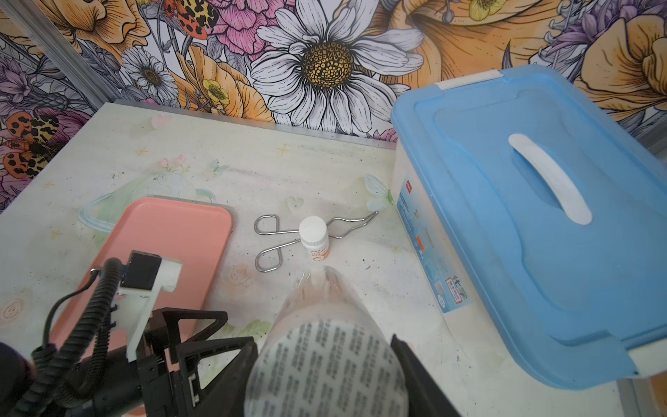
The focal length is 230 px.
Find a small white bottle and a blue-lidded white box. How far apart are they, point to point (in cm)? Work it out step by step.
Small white bottle: pixel (313, 232), depth ≈ 34.6 cm
Blue-lidded white box: pixel (529, 191), depth ≈ 24.9 cm
Gap across the image ≈ 24.1 cm
Depth gap = 34.6 − 24.9 = 9.7 cm
Distance = √(gap across the image² + depth gap²) = √(24.1² + 9.7²) = 26.0 cm
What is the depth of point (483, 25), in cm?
34.9
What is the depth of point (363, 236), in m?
0.431
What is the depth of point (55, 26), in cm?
52.9
